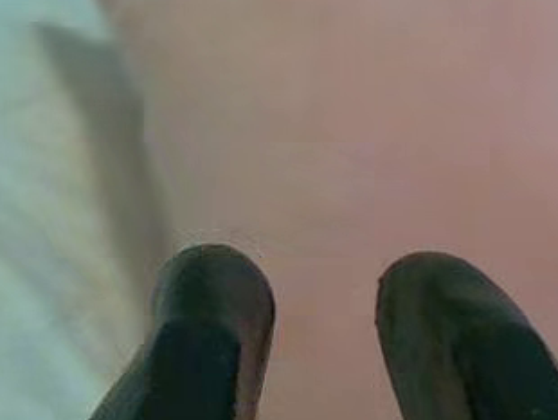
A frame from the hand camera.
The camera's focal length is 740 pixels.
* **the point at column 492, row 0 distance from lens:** 9.3 in
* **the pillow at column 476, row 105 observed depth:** 8.5 in
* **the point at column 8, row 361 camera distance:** 9.3 in
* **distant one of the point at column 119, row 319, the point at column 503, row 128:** the point at column 119, row 319
